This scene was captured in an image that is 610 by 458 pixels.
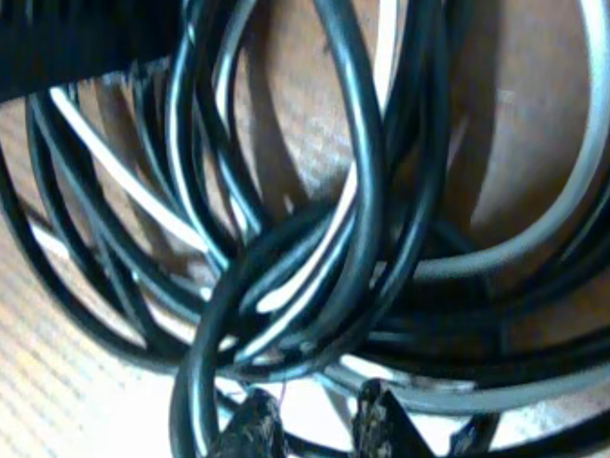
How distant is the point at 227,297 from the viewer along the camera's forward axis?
0.110 metres

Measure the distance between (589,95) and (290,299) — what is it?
6.1 centimetres

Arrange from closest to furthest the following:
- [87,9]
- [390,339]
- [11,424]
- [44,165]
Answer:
[87,9], [390,339], [44,165], [11,424]

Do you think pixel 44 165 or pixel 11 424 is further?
pixel 11 424

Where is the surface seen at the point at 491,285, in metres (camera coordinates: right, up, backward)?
(0.033, -0.010, -0.105)

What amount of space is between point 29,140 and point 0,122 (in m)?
0.021

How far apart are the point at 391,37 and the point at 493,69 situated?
0.059ft

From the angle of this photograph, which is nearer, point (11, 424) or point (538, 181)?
point (538, 181)

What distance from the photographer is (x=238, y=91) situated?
0.118 meters

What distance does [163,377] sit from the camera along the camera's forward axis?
0.140m

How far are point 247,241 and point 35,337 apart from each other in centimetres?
7.5

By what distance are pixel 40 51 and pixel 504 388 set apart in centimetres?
8.7

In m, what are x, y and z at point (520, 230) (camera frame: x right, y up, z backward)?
(0.037, 0.000, -0.102)

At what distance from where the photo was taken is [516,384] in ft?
0.319

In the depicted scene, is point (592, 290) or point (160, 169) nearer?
point (592, 290)

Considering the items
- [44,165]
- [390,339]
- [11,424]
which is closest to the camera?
[390,339]

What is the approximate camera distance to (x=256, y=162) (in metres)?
0.119

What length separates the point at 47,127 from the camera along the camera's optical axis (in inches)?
4.91

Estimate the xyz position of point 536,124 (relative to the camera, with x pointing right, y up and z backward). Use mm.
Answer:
(39, 17, -97)

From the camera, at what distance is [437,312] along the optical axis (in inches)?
4.10

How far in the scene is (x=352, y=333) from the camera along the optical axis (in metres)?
0.103

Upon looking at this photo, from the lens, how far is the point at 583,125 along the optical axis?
0.095 meters

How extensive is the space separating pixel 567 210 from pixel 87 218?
0.340 ft
